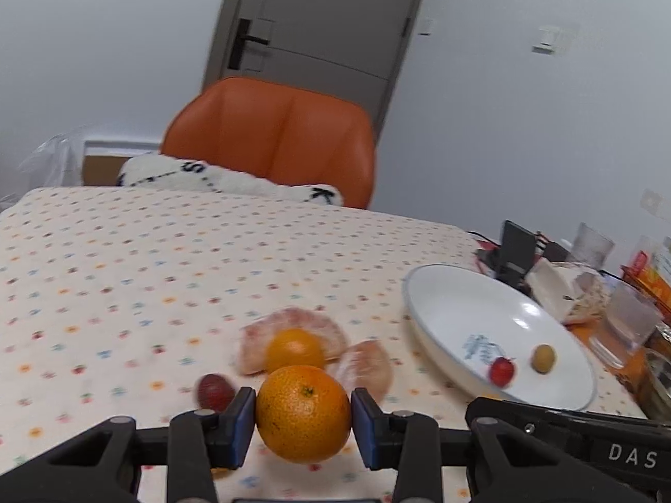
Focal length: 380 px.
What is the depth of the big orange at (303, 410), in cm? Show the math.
Real size ≈ 3.7 cm
Endpoints: (303, 365), (303, 463)
Size in pixels = 463 - 365 = 98 px
Distance = focal length × real size / size in pixels = 380 × 3.7 / 98 = 14.3 cm
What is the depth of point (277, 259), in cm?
37.9
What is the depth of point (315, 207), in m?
0.541
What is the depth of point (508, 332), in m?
0.356
